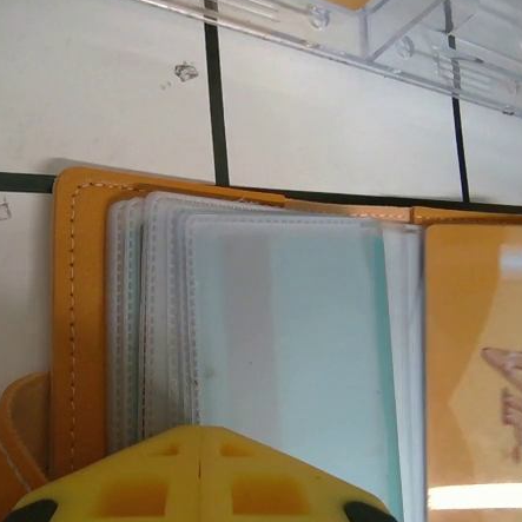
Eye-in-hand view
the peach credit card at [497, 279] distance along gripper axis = 4.9 centimeters
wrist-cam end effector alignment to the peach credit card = 8.5 centimeters to the right / 1.4 centimeters up
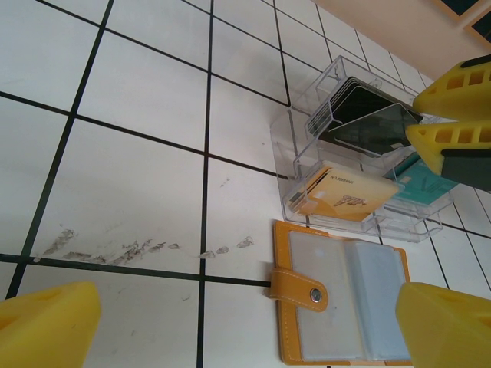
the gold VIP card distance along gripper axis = 16.0 centimeters
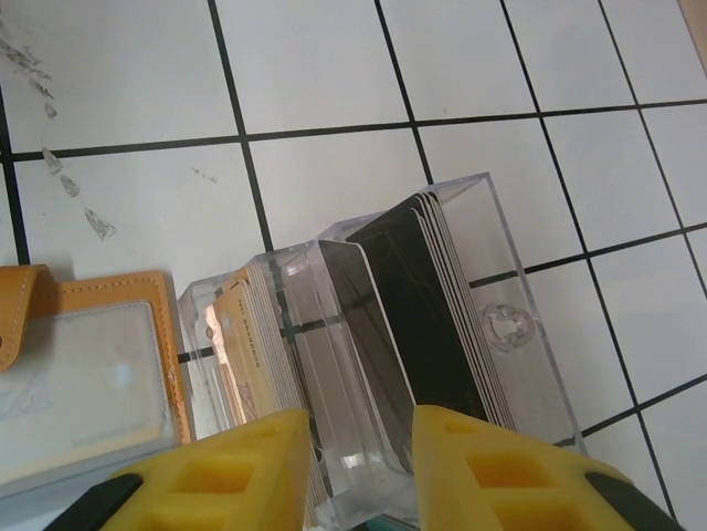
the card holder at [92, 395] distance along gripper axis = 6.0 centimeters
